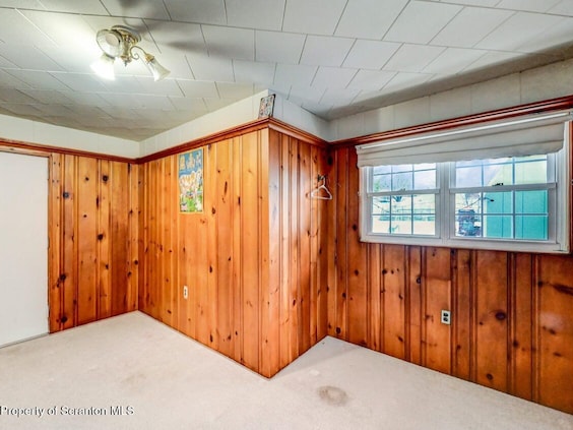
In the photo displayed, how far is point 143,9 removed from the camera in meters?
1.24

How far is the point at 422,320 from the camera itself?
229 cm

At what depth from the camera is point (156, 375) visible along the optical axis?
211 centimetres

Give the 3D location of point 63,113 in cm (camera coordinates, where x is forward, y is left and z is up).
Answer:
(255, 229, 104)

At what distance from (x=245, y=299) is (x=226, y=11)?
203cm

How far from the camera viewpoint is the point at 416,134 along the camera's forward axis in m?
2.26

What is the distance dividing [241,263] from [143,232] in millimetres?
1975

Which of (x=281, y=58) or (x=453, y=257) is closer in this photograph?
(x=281, y=58)

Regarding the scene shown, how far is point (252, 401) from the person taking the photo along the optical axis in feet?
6.00

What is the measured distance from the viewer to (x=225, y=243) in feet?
7.85

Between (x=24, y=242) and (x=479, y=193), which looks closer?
(x=479, y=193)

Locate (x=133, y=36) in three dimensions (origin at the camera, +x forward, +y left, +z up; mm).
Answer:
(1426, 874, 1022)

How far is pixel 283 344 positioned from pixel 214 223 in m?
1.30

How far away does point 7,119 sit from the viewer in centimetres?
260

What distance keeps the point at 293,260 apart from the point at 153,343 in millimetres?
1749

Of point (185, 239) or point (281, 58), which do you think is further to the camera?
point (185, 239)

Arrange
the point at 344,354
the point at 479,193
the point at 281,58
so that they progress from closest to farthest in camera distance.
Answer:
the point at 281,58 → the point at 479,193 → the point at 344,354

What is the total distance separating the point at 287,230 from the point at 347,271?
0.93 meters

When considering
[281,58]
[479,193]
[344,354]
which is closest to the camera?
[281,58]

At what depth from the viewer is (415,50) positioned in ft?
5.28

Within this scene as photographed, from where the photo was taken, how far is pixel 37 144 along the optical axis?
8.99 ft

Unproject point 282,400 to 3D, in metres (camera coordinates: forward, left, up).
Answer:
(1.84, 0.03, -1.36)

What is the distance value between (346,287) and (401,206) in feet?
3.34
